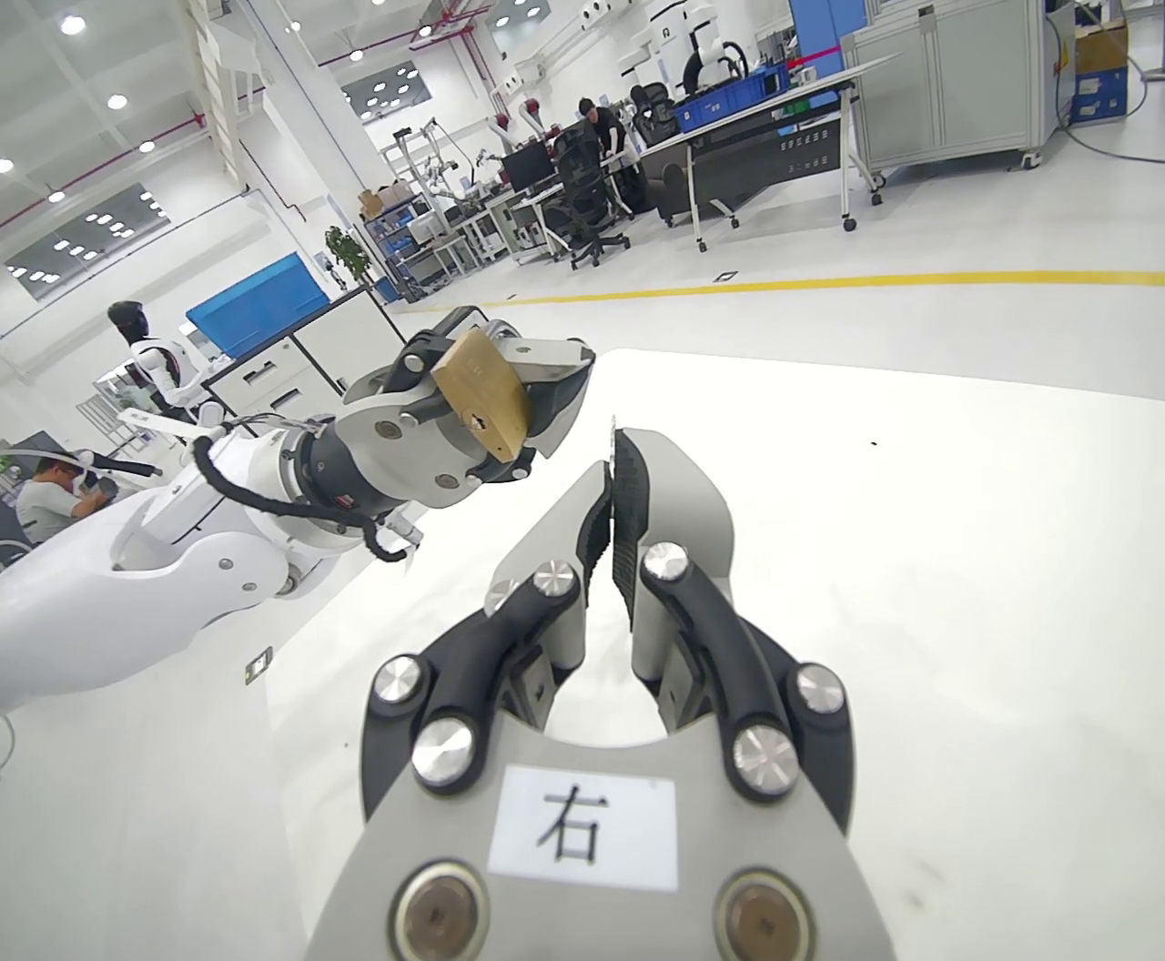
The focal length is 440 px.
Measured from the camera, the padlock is 0.162 meters away.
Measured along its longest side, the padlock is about 0.048 meters.
